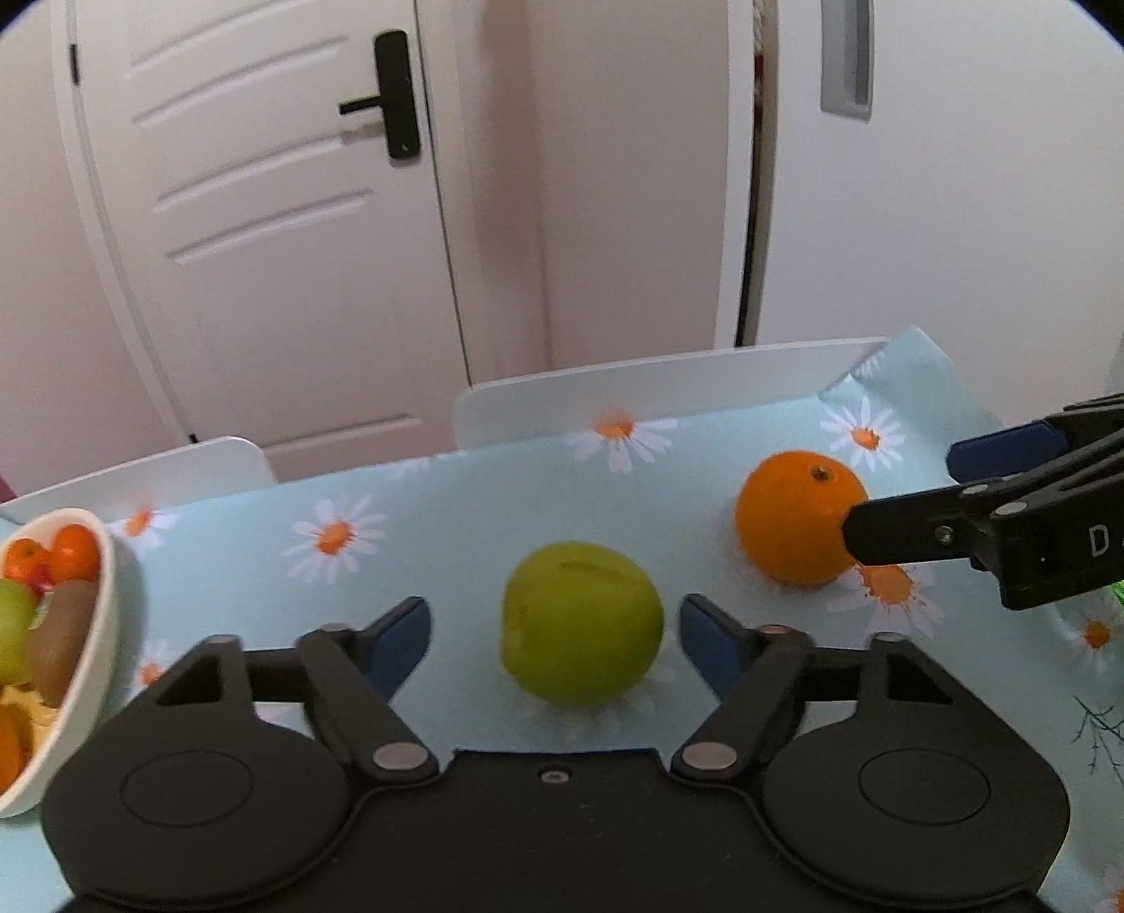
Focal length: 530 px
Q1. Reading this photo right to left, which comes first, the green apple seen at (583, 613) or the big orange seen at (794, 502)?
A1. the big orange

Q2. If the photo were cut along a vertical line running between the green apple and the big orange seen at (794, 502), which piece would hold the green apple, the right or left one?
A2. left

